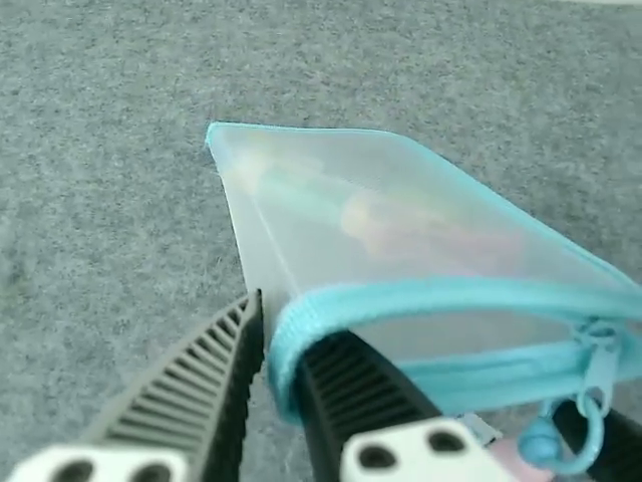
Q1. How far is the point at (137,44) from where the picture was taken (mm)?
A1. 317

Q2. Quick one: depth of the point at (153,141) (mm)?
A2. 288

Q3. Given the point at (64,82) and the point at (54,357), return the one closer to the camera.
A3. point at (54,357)

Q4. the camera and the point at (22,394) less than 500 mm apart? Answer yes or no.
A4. yes

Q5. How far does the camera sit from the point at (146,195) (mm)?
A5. 272

